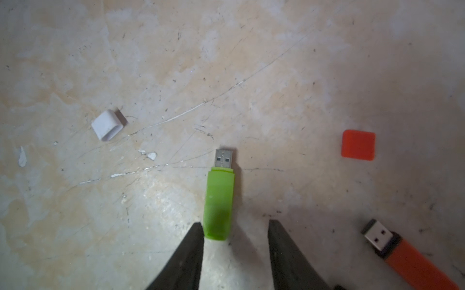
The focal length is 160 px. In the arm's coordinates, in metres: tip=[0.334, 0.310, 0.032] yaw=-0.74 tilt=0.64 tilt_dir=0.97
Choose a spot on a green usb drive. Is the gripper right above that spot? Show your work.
Green usb drive: pixel (219, 201)
Spot straight below the gripper: (237, 224)
Error right in the picture ~ -0.013 m
Error up in the picture ~ 0.015 m
Picture right, in the arm's axes = (cos(yaw), sin(yaw)) = (cos(-0.74), sin(-0.74)) = (0.738, -0.674)
Picture up, in the arm's axes = (-sin(yaw), cos(yaw)) = (0.674, 0.738)
Move = error right * picture right + error up * picture up = -0.013 * (0.738, -0.674) + 0.015 * (0.674, 0.738) = (0.001, 0.020) m
Target = tip + move = (0.334, 0.310) + (0.001, 0.020) = (0.335, 0.330) m
Length of the move = sqrt(0.001**2 + 0.020**2) = 0.02002 m
Lined up (within 0.02 m)? 0.02002 >= 0.02, so no
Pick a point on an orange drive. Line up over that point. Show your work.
Orange drive: pixel (403, 253)
Spot straight below the gripper: (237, 224)
Error right in the picture ~ 0.097 m
Error up in the picture ~ -0.010 m
Picture right, in the arm's axes = (cos(yaw), sin(yaw)) = (cos(-0.74), sin(-0.74)) = (0.738, -0.674)
Picture up, in the arm's axes = (-sin(yaw), cos(yaw)) = (0.674, 0.738)
Move = error right * picture right + error up * picture up = 0.097 * (0.738, -0.674) + (-0.010) * (0.674, 0.738) = (0.065, -0.073) m
Target = tip + move = (0.334, 0.310) + (0.065, -0.073) = (0.399, 0.237) m
Length of the move = sqrt(0.065**2 + (-0.073)**2) = 0.098 m
Lined up already (within 0.02 m)? 0.098 >= 0.02, so no
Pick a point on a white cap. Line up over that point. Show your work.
White cap: pixel (107, 125)
Spot straight below the gripper: (237, 224)
Error right in the picture ~ -0.101 m
Error up in the picture ~ 0.066 m
Picture right, in the arm's axes = (cos(yaw), sin(yaw)) = (cos(-0.74), sin(-0.74)) = (0.738, -0.674)
Picture up, in the arm's axes = (-sin(yaw), cos(yaw)) = (0.674, 0.738)
Move = error right * picture right + error up * picture up = -0.101 * (0.738, -0.674) + 0.066 * (0.674, 0.738) = (-0.030, 0.117) m
Target = tip + move = (0.334, 0.310) + (-0.030, 0.117) = (0.304, 0.427) m
Length of the move = sqrt((-0.030)**2 + 0.117**2) = 0.121 m
Lined up already (within 0.02 m)? 0.121 >= 0.02, so no
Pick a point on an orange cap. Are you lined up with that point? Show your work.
Orange cap: pixel (359, 145)
Spot straight below the gripper: (237, 224)
Error right in the picture ~ 0.079 m
Error up in the picture ~ 0.051 m
Picture right, in the arm's axes = (cos(yaw), sin(yaw)) = (cos(-0.74), sin(-0.74)) = (0.738, -0.674)
Picture up, in the arm's axes = (-sin(yaw), cos(yaw)) = (0.674, 0.738)
Move = error right * picture right + error up * picture up = 0.079 * (0.738, -0.674) + 0.051 * (0.674, 0.738) = (0.093, -0.016) m
Target = tip + move = (0.334, 0.310) + (0.093, -0.016) = (0.427, 0.294) m
Length of the move = sqrt(0.093**2 + (-0.016)**2) = 0.094 m
Lined up (within 0.02 m)? 0.094 >= 0.02, so no
